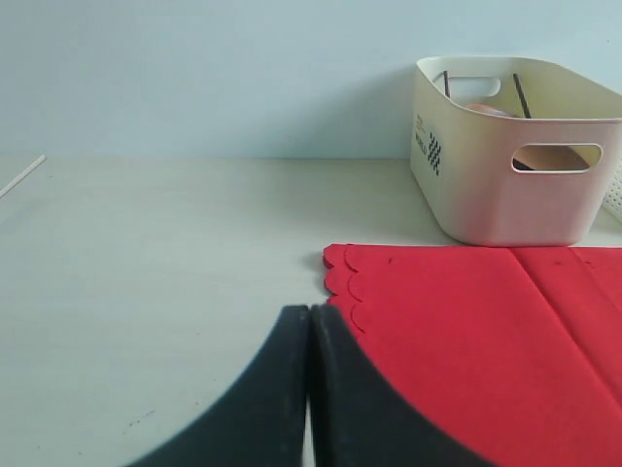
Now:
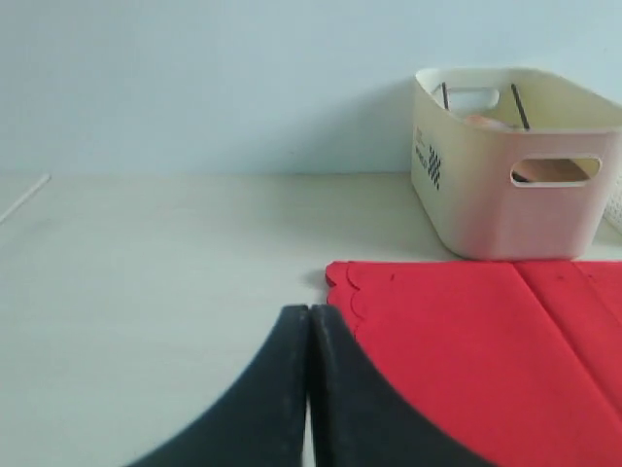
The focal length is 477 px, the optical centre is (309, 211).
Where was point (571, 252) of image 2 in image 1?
[569, 238]
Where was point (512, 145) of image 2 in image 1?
[514, 131]
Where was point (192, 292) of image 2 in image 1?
[190, 272]
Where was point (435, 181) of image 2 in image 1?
[435, 167]
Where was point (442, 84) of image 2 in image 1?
[444, 72]
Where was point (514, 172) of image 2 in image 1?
[515, 160]
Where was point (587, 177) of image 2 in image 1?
[587, 166]
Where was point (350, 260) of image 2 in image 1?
[348, 243]
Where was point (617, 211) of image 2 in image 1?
[616, 200]
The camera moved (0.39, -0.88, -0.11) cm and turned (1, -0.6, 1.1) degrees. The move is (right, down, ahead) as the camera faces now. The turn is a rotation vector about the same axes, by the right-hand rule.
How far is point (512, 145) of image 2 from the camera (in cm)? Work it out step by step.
In image 1: (514, 131)
Lens distortion: small
Corrected for the turn = (514, 131) rotated by (-1, 0.6, -1.1) degrees = (518, 135)
Shift in y = 135 - 145 = -10 px
Pixels from centre = 135 - 211 = -76 px
Depth = (focal length * move down - pixels from centre * move ahead) / shift = (477 * (-0.88) - (-76) * (-0.11)) / (-10) = (-419.76 - 8.36) / (-10) = -428.12 / (-10) = 42.8 cm
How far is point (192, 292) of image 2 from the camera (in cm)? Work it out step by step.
In image 1: (190, 272)
Lens distortion: small
Corrected for the turn = (190, 272) rotated by (-1, 0.6, -1.1) degrees = (196, 283)
Shift in y = 283 - 292 = -9 px, too small to triangulate
Estimated depth ≈ 46.2 cm
